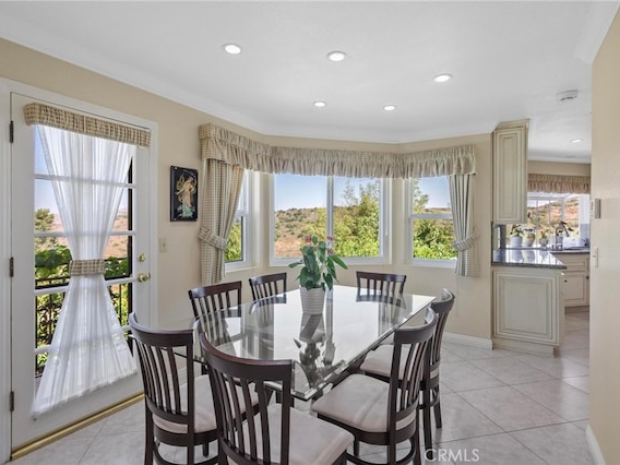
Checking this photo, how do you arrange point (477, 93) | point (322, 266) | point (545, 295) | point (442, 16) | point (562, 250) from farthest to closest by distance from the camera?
point (562, 250)
point (545, 295)
point (477, 93)
point (322, 266)
point (442, 16)

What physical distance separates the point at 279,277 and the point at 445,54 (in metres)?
2.22

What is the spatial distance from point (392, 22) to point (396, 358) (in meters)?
1.82

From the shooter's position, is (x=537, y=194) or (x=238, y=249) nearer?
(x=238, y=249)

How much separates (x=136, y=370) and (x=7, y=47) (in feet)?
7.53

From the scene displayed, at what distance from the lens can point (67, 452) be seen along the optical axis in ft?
6.78

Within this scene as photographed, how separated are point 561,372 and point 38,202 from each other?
452 centimetres

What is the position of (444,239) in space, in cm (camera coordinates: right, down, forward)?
(168, 9, 421)

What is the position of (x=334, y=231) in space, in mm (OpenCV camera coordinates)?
(317, -6, 4379)

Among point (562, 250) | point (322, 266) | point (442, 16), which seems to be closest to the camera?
point (442, 16)

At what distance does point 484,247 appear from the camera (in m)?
3.86

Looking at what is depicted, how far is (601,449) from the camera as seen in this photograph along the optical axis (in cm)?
191

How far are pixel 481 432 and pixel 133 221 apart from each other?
9.67ft

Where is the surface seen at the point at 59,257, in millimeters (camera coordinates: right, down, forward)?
(-1645, 162, 2223)

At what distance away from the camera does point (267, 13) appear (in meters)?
1.88

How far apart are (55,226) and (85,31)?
1.23 m

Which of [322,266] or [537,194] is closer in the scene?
[322,266]

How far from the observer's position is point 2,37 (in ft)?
6.32

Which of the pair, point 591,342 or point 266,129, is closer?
point 591,342

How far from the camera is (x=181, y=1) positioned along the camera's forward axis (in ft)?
5.88

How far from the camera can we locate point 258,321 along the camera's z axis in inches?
87.0

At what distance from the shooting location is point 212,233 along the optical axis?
3.18 metres

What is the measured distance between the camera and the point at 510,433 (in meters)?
2.26
